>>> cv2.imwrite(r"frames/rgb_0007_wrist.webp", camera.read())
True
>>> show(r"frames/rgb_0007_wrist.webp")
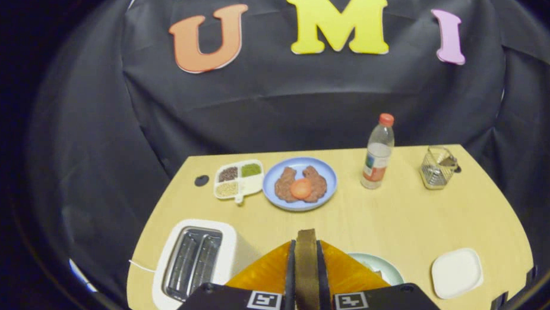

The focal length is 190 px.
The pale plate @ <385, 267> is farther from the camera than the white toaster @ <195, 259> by 4 centimetres.
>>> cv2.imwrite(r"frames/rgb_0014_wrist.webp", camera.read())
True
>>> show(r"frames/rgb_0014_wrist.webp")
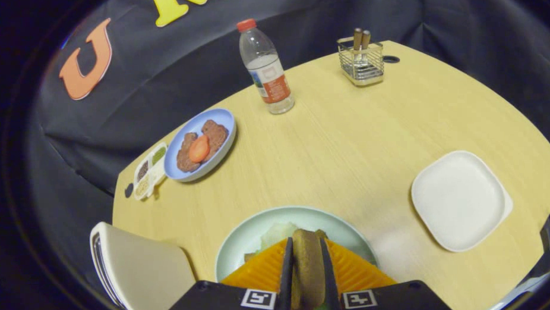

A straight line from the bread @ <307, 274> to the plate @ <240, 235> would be 16 centimetres long.
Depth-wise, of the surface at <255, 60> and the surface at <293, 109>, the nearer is the surface at <255, 60>.
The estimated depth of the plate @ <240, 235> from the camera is 23 centimetres.
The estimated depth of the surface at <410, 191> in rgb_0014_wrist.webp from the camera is 20 centimetres.
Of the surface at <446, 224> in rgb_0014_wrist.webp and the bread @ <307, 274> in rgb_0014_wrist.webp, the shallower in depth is the bread @ <307, 274> in rgb_0014_wrist.webp.
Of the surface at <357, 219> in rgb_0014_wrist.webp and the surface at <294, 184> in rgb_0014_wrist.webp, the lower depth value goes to the surface at <357, 219> in rgb_0014_wrist.webp.
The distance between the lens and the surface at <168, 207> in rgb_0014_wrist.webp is 35 centimetres.
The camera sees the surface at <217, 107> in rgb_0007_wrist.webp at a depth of 71 centimetres.
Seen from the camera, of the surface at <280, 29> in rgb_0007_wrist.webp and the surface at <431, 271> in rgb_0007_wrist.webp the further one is the surface at <280, 29> in rgb_0007_wrist.webp.
